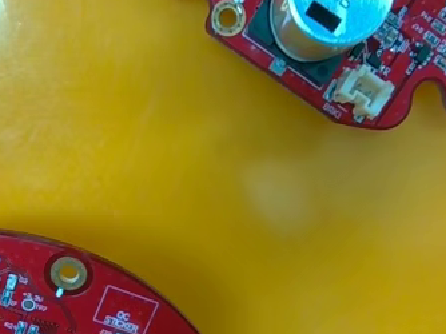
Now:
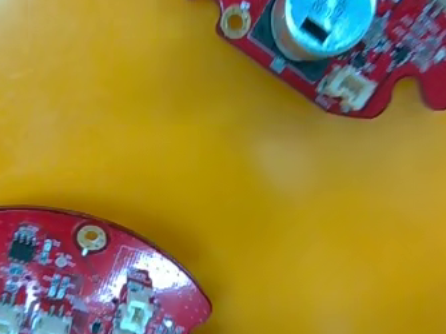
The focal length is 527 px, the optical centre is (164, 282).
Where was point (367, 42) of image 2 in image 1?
[382, 40]
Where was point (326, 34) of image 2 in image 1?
[337, 20]
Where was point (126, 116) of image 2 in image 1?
[102, 129]
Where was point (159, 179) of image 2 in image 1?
[142, 203]
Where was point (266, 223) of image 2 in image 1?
[267, 254]
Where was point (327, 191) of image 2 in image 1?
[337, 217]
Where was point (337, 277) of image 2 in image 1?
[349, 316]
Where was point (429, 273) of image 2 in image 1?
out of view
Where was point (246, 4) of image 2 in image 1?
out of view
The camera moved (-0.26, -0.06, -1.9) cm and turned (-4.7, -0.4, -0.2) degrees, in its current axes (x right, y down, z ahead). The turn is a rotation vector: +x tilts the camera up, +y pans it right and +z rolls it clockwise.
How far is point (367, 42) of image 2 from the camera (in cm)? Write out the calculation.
In image 1: (382, 40)
Lens distortion: small
With the camera's turn undone = (382, 40) rotated by (4.7, 0.4, 0.2) degrees = (397, -15)
Disparity in y = -15 - 42 = -57 px
Pixels from centre = -15 - 282 = -297 px
Depth = (focal length * move down - pixels from centre * move ahead) / disparity = (527 * (-0.06) - (-297) * (-1.9)) / (-57) = (-31.62 - 564.3) / (-57) = -595.92 / (-57) = 10.5 cm
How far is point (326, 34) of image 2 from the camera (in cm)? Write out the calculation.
In image 1: (337, 20)
Lens distortion: small
With the camera's turn undone = (337, 20) rotated by (4.7, 0.4, 0.2) degrees = (350, -36)
Disparity in y = -36 - 34 = -70 px
Pixels from centre = -36 - 282 = -318 px
Depth = (focal length * move down - pixels from centre * move ahead) / disparity = (527 * (-0.06) - (-318) * (-1.9)) / (-70) = (-31.62 - 604.2) / (-70) = -635.82 / (-70) = 9.1 cm
